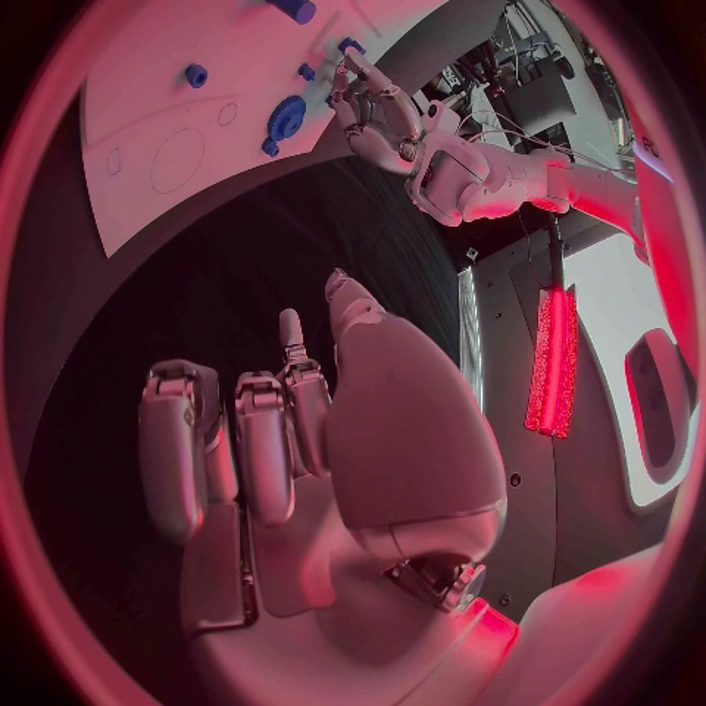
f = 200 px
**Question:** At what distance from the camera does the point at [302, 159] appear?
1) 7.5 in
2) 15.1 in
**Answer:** 2)

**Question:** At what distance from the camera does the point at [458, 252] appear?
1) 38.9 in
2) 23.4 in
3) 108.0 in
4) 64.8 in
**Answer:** 3)

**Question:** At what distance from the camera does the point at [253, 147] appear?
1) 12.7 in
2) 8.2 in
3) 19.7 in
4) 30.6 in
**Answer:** 2)

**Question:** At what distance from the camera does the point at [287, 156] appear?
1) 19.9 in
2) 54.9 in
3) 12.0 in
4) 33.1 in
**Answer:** 3)

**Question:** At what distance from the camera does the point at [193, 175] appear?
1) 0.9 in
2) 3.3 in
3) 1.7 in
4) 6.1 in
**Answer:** 4)

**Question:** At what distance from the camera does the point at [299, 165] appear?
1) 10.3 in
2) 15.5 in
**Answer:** 2)

